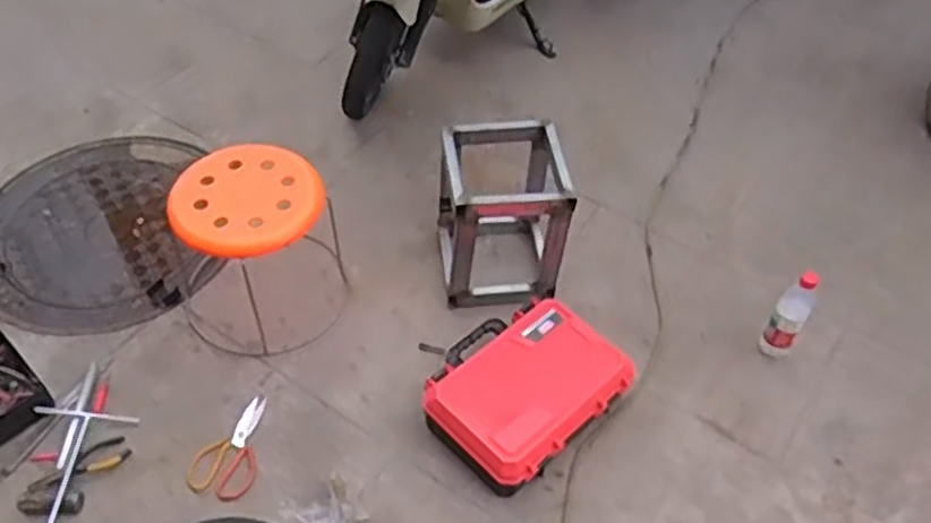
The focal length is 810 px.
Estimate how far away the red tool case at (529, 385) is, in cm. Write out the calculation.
Endpoints: (587, 323), (456, 454)
Real size ≈ 36.1 cm
Apparent size = √((587 - 456)² + (454 - 323)²) = 185 px
Depth = focal length × real size / apparent size = 810 × 36.1 / 185 = 158.1 cm
